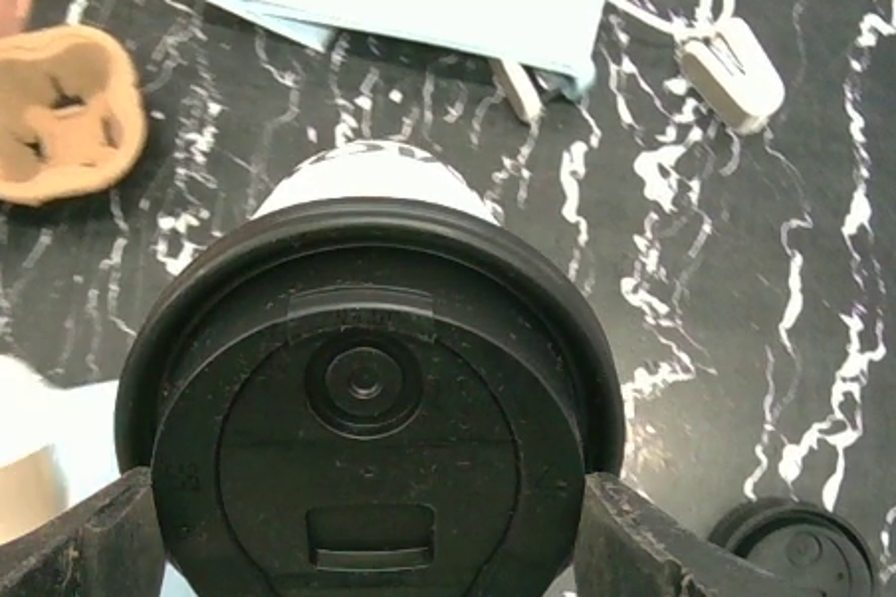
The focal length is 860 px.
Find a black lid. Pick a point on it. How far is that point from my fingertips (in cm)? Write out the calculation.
Where the fingertips would meet: at (368, 489), depth ≈ 14.9 cm
Black lid: at (367, 407), depth ≈ 13.2 cm
Forward = object depth - fingertip depth = 13.2 - 14.9 = -1.7 cm
Right of the fingertips ≈ 0.1 cm
Down from the fingertips ≈ -1.5 cm
Total distance = sqrt(forward^2 + right^2 + down^2) = sqrt((-1.7)^2 + 0.1^2 + (-1.5)^2) = 2.3 cm
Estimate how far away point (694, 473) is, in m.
0.51
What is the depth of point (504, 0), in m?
0.52
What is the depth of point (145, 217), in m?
0.55
